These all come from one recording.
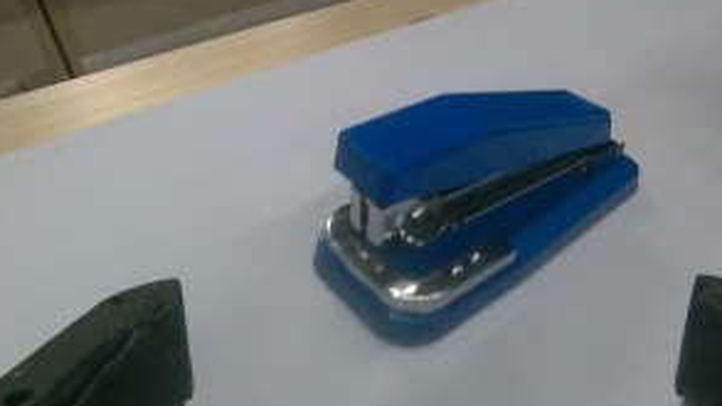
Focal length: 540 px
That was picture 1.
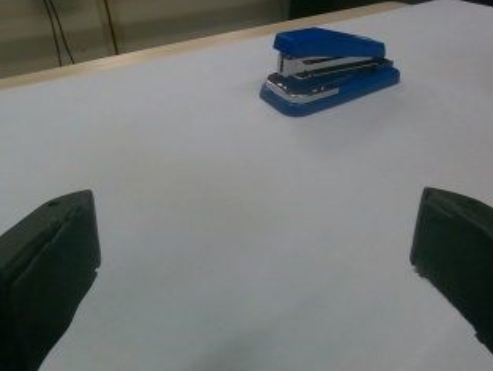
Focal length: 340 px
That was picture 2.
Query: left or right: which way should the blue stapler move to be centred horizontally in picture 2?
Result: left
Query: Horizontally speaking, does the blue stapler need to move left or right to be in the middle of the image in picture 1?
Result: left
